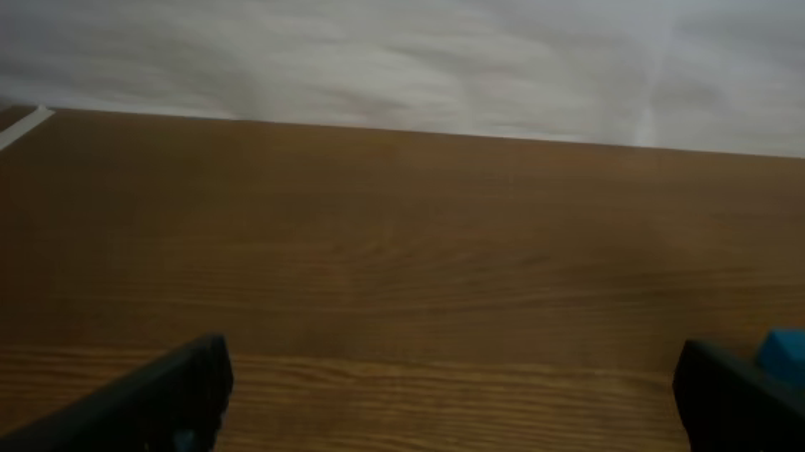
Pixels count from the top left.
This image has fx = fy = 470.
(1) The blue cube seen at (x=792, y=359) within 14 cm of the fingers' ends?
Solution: No.
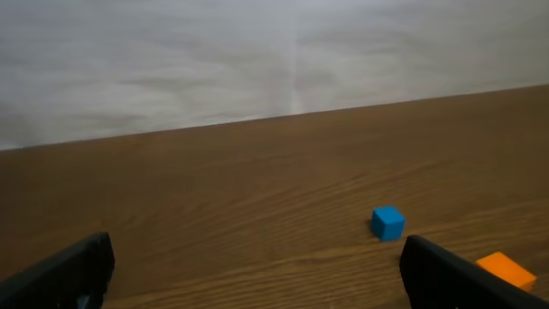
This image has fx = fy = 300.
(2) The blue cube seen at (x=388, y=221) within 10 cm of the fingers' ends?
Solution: No.
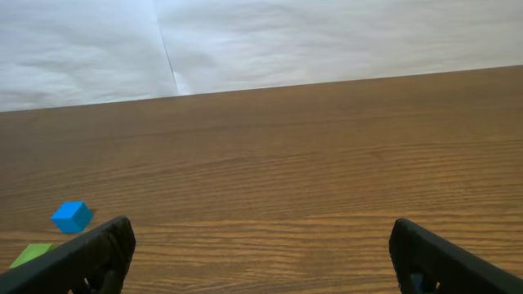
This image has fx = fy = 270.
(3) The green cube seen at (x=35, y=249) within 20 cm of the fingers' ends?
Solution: No.
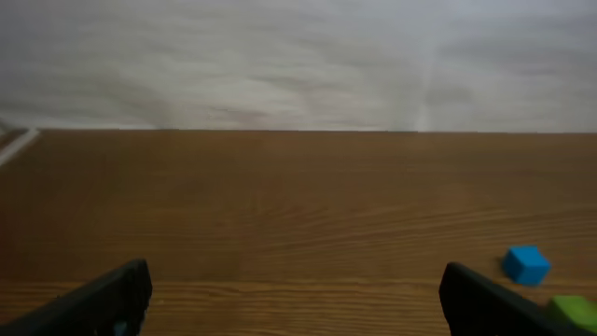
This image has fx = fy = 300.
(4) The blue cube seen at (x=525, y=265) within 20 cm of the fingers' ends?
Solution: No.
